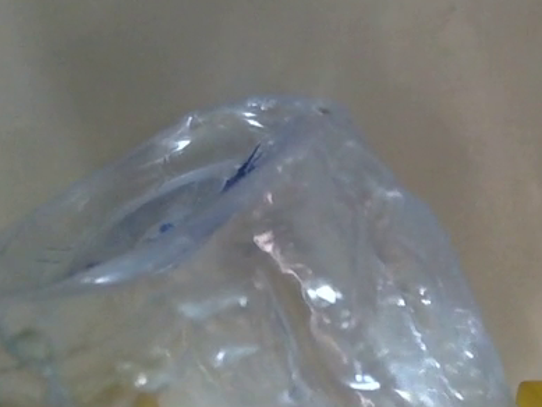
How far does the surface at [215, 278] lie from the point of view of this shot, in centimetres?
approx. 6.6 centimetres
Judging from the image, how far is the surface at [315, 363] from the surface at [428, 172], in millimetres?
approx. 38 millimetres
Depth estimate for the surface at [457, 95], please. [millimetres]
approx. 82 millimetres
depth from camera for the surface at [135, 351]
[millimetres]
approx. 63 millimetres
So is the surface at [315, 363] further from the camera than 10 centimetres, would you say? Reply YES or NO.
NO
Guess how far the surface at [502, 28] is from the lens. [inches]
approx. 3.1 inches
